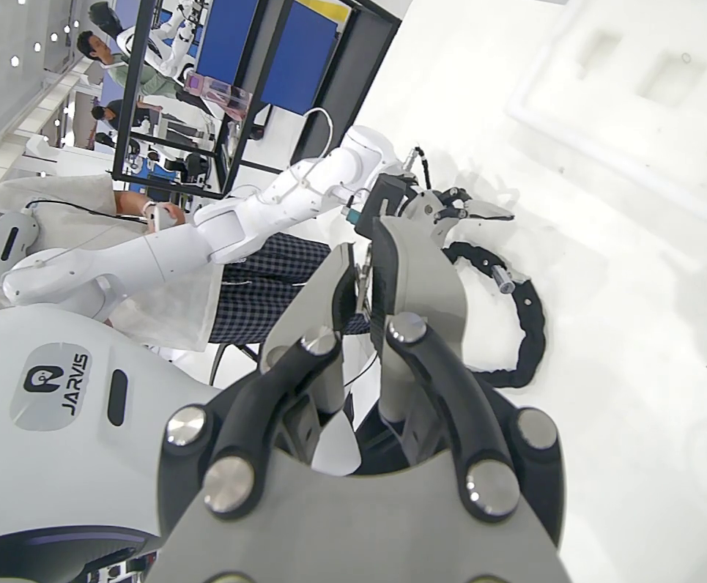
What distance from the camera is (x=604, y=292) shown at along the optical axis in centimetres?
38.0

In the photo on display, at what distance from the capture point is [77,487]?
33.2 cm

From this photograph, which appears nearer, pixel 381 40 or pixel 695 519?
pixel 695 519

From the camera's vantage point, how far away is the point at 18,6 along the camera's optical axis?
13.158 ft

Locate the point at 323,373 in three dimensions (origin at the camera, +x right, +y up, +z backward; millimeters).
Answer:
(-7, -18, -83)

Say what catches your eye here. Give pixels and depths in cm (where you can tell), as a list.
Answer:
- key (362, 283)
- lock (505, 283): 44.4 cm

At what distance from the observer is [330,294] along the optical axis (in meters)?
0.10

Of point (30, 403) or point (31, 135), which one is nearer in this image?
point (30, 403)

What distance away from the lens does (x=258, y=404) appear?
0.07m

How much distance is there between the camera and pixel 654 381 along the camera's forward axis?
341mm

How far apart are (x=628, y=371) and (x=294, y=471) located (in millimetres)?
426

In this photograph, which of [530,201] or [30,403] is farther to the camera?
[530,201]

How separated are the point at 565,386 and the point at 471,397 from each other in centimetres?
42.2

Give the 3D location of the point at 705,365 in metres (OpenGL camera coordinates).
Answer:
(0.331, -0.074, -0.306)

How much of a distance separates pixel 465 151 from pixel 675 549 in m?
0.54

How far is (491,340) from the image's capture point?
1.644 ft

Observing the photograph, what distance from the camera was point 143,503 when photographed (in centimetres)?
36.7

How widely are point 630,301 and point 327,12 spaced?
2.56 m
